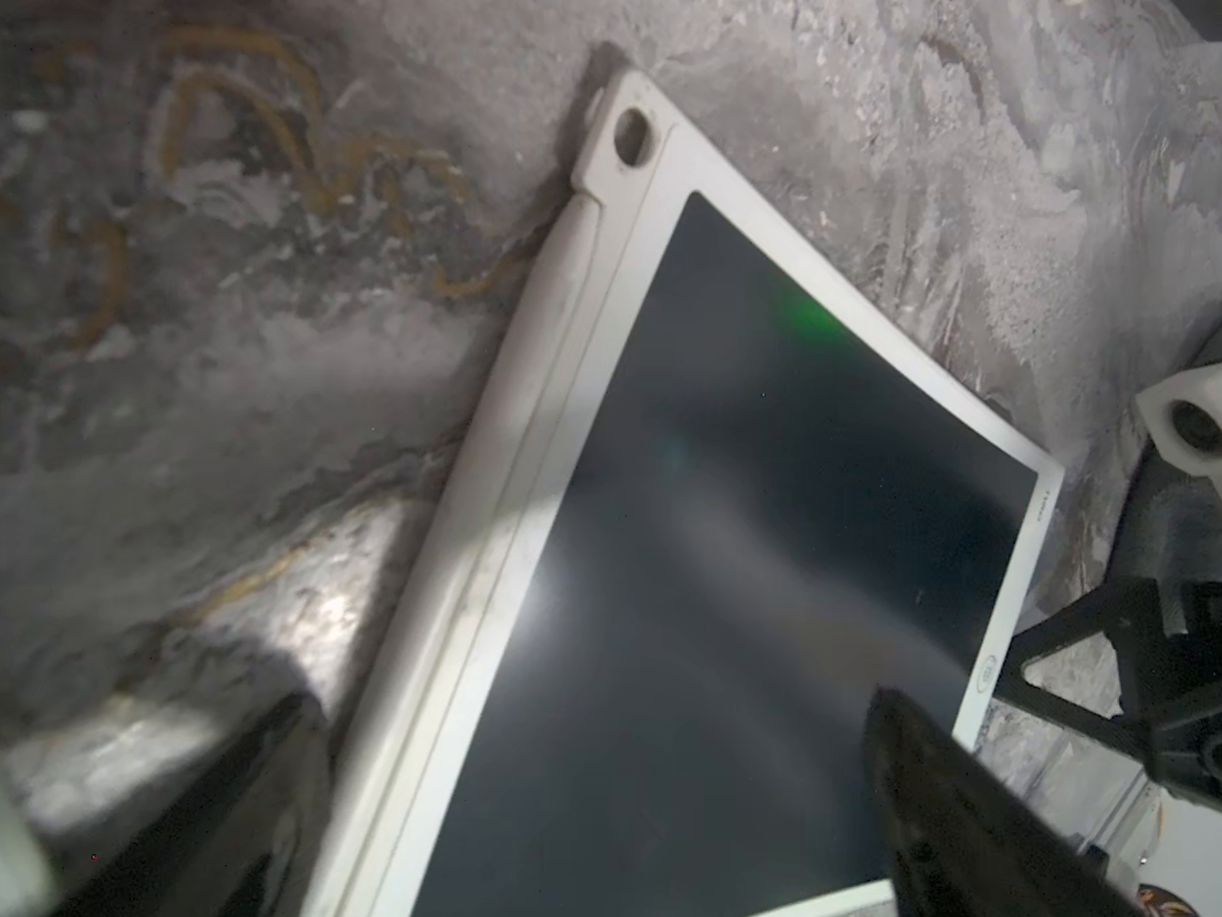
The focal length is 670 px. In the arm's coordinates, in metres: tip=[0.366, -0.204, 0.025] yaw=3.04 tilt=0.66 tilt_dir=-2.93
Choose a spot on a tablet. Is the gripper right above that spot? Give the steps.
Tablet: at (738, 528)
Spot straight below the gripper: (543, 677)
Offset right in the image ≈ 0.047 m
Offset up in the image ≈ 0.008 m
Image right, in the arm's axes = (cos(yaw), sin(yaw)) = (cos(3.04), sin(3.04)) = (-0.995, 0.101)
Image up, in the arm's axes = (-sin(yaw), cos(yaw)) = (-0.101, -0.995)
Move = offset right × image right + offset up × image up = 0.047 × (-0.995, 0.101) + 0.008 × (-0.101, -0.995) = (-0.048, -0.003) m
New position = tip + move = (0.366, -0.204) + (-0.048, -0.003) = (0.318, -0.207) m
Distance to move = √((-0.048)² + (-0.003)²) = 0.048 m
Lined up (within 0.02 m)? 0.048 ≥ 0.02, so no
